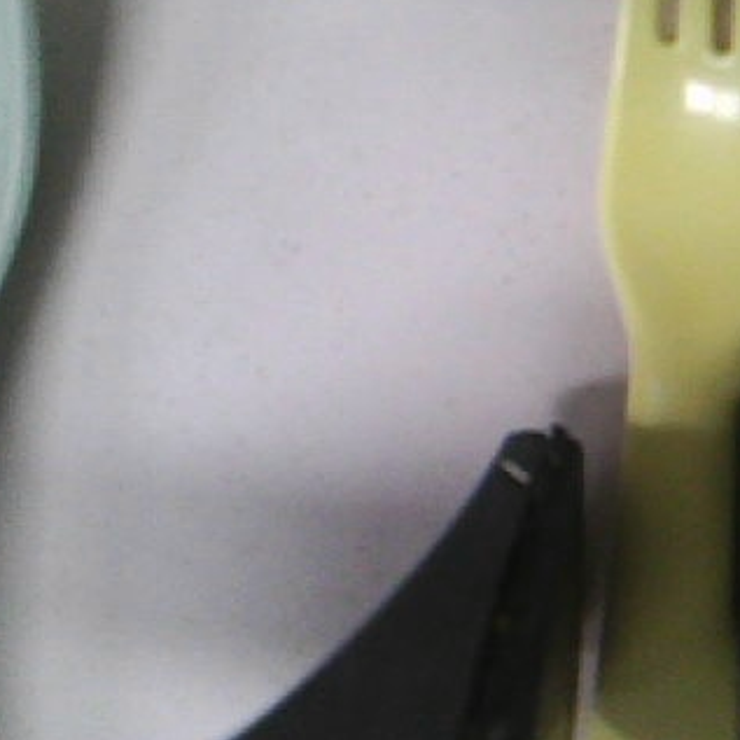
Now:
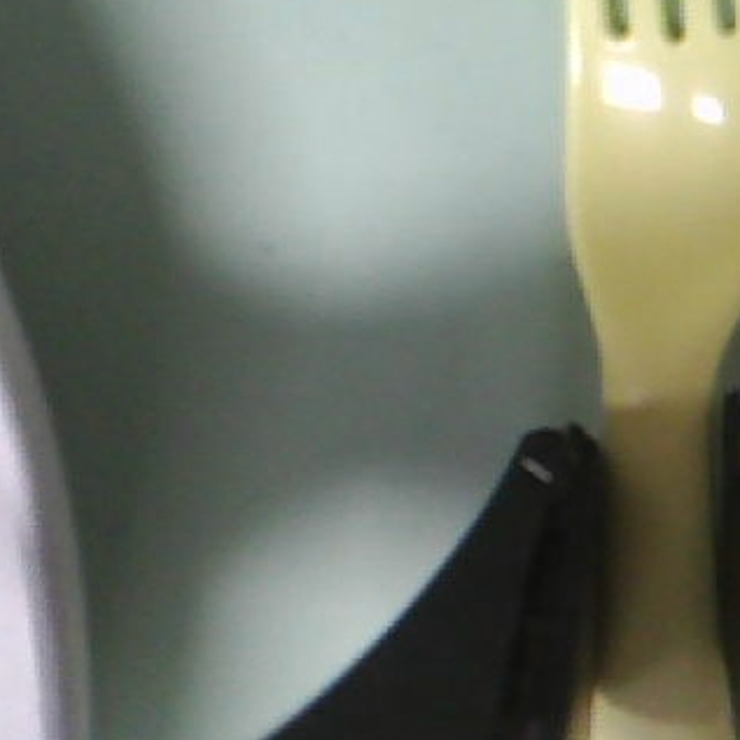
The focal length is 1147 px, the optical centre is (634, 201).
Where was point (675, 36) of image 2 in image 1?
moved
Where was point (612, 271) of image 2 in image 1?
moved
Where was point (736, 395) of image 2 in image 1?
moved
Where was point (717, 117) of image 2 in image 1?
moved
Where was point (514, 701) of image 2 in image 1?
on the gripper
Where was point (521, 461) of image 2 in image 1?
on the gripper
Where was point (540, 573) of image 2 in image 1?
on the gripper
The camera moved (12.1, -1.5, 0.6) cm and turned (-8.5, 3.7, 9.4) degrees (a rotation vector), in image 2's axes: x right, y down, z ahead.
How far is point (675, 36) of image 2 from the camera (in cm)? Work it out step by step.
In image 1: it moved, so can't triangulate
Estimated depth: about 12.5 cm
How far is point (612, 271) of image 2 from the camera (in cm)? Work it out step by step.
In image 1: it moved, so can't triangulate
Estimated depth: about 11.8 cm
